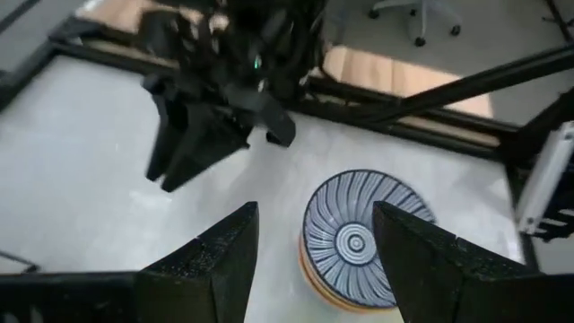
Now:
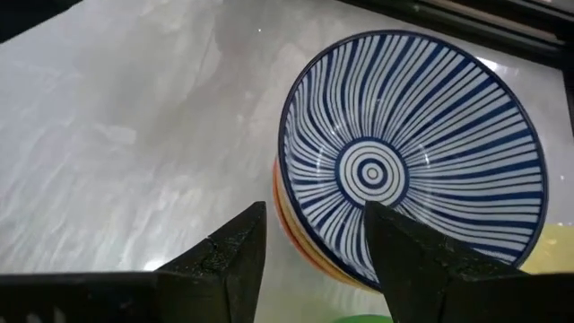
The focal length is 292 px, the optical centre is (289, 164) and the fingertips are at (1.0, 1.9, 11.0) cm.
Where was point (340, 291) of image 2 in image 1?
[348, 319]
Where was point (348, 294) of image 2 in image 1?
[354, 321]
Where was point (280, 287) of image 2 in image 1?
[303, 320]
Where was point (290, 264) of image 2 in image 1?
[309, 303]
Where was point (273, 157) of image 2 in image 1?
[297, 234]
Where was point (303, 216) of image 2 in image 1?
[316, 267]
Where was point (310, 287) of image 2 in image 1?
[328, 319]
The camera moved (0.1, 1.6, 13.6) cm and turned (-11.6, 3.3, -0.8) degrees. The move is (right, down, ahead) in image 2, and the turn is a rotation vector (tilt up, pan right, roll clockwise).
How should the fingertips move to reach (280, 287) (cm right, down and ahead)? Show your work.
In image 1: (303, 320)
Lens distortion: small
Without the rotation = (303, 320) rotated by (11.6, -3.3, 0.8) degrees = (284, 251)
Shift in y = 251 - 287 = -36 px
Pixels from centre = 251 - 164 = 87 px
Depth = (focal length × move down - pixels from centre × move ahead) / shift = (292 × 1.6 - 87 × 13.6) / (-36) = (467.2 - 1183.2) / (-36) = -716 / (-36) = 19.9 cm
Right of the camera = (x - centre x) × depth / focal length = (280 - 289) × 19.9 / 292 = -0.6 cm
Down from the camera = (y - centre y) × depth / focal length = (287 - 164) × 19.9 / 292 = 8.4 cm
Offset = (right, down, depth) - fingertips = (-0.6, 8.4, 19.9) - (1.0, 1.9, 11.0) = (-1.6, 6.5, 8.9) cm
Between the fingers? no
